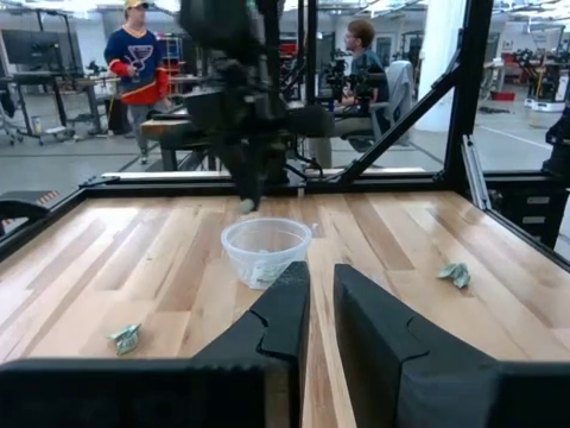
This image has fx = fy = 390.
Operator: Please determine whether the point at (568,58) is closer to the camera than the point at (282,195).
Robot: No.
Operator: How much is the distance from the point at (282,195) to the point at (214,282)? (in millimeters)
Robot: Around 327 mm.
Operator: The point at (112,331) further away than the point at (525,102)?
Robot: No.
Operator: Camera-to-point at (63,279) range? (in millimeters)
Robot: Around 473 mm.
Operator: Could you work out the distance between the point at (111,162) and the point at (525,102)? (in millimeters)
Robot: Around 4455 mm.
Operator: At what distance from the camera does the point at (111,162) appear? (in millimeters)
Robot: Around 3722 mm.
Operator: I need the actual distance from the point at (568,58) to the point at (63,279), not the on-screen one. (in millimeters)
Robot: Around 5175 mm.
